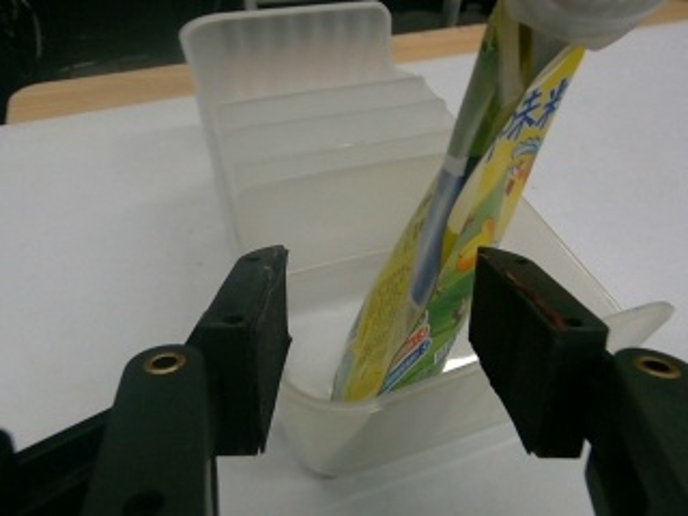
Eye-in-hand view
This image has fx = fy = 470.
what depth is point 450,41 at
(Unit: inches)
19.7in or so.
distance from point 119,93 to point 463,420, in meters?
I get 0.389m.
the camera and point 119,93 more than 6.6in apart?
Yes
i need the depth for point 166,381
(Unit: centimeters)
Around 6.4cm.
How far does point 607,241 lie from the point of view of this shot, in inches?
Maybe 11.3in.
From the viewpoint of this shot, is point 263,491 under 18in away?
Yes
